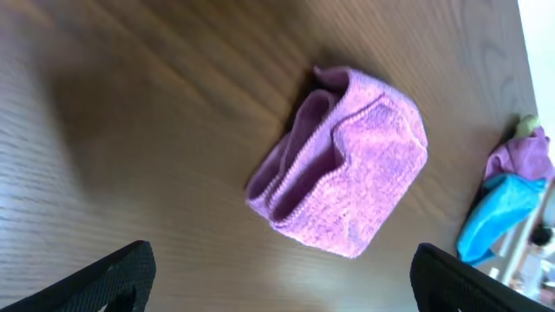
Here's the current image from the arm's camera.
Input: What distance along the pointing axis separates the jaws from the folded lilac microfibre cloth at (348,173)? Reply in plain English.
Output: 0.082 m in the pointing direction.
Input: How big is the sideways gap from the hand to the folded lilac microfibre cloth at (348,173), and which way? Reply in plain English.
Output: For the folded lilac microfibre cloth at (348,173): 0.043 m right.
